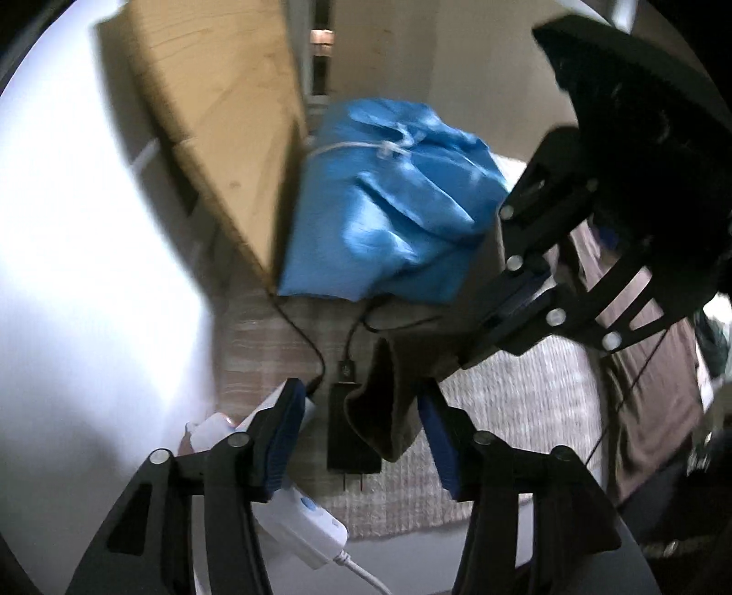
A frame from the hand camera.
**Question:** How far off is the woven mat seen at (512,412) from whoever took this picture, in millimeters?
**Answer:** Roughly 227 millimeters.

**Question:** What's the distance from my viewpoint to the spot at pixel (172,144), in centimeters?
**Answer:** It's roughly 10.5 centimeters from the lens.

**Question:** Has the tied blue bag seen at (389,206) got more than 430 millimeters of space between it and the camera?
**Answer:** no

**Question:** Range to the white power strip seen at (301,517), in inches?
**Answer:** Around 5.1 inches.

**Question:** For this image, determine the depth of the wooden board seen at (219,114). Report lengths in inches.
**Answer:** About 5.3 inches.

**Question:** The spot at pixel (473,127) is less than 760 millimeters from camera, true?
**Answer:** yes

